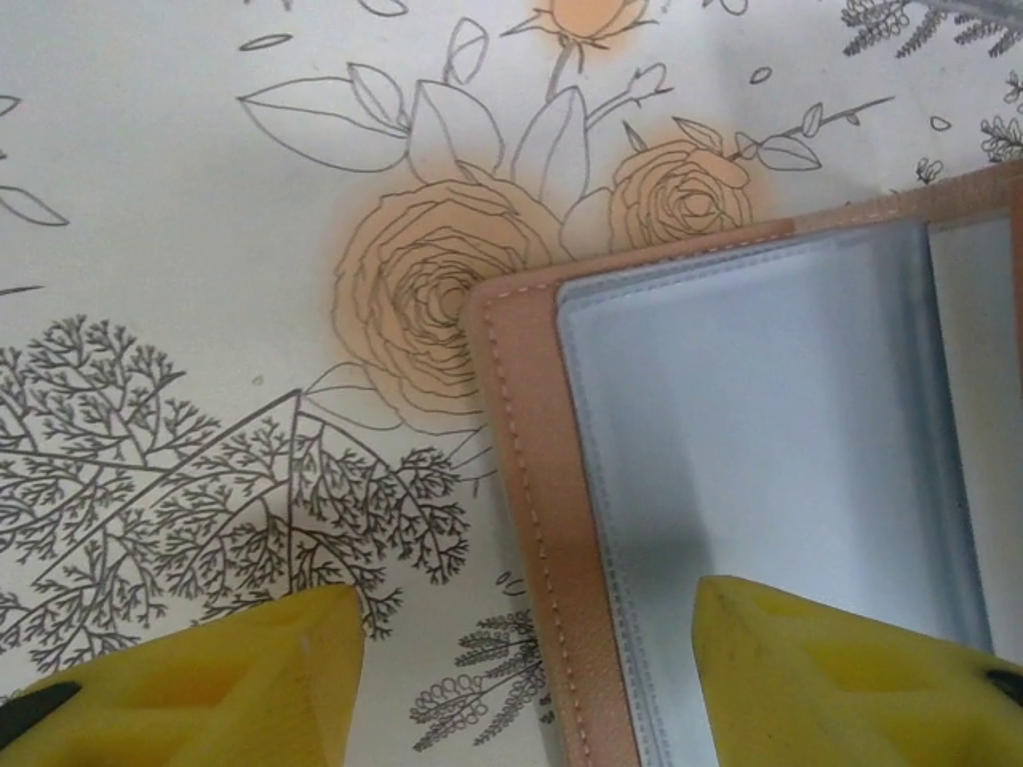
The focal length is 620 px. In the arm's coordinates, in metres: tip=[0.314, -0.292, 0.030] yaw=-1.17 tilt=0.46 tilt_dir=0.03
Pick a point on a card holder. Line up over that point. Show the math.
Card holder: pixel (761, 384)
Going straight down, the gripper lands at: (518, 590)
Gap right in the picture ≈ 0.040 m
Gap up in the picture ≈ 0.034 m
Picture right, in the arm's axes = (cos(yaw), sin(yaw)) = (cos(-1.17), sin(-1.17)) = (0.390, -0.921)
Picture up, in the arm's axes = (-sin(yaw), cos(yaw)) = (0.921, 0.390)
Move = gap right × picture right + gap up × picture up = 0.040 × (0.390, -0.921) + 0.034 × (0.921, 0.390) = (0.047, -0.024) m
Target = tip + move = (0.314, -0.292) + (0.047, -0.024) = (0.361, -0.316) m
Length of the move = √(0.047² + (-0.024)²) = 0.053 m
Lined up already (within 0.02 m)? 0.053 ≥ 0.02, so no
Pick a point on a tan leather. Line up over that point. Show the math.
Tan leather: pixel (513, 310)
Going straight down, the gripper lands at: (518, 590)
Gap right in the picture ≈ -0.001 m
Gap up in the picture ≈ 0.046 m
Picture right, in the arm's axes = (cos(yaw), sin(yaw)) = (cos(-1.17), sin(-1.17)) = (0.390, -0.921)
Picture up, in the arm's axes = (-sin(yaw), cos(yaw)) = (0.921, 0.390)
Move = gap right × picture right + gap up × picture up = -0.001 × (0.390, -0.921) + 0.046 × (0.921, 0.390) = (0.042, 0.019) m
Target = tip + move = (0.314, -0.292) + (0.042, 0.019) = (0.356, -0.273) m
Length of the move = √(0.042² + 0.019²) = 0.046 m
Lined up already (within 0.02 m)? 0.046 ≥ 0.02, so no
